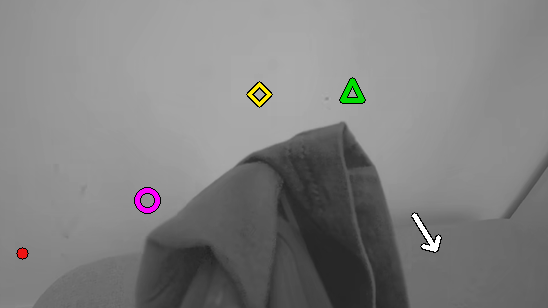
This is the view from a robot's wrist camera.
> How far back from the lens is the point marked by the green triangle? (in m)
around 0.442 m
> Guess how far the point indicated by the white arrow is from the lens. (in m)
around 0.398 m
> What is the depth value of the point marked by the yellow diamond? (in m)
around 0.407 m
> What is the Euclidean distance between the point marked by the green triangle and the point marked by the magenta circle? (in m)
around 0.370 m
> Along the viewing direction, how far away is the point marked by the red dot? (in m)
around 0.425 m
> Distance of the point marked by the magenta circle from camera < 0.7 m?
yes
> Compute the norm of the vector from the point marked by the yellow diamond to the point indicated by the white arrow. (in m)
around 0.342 m
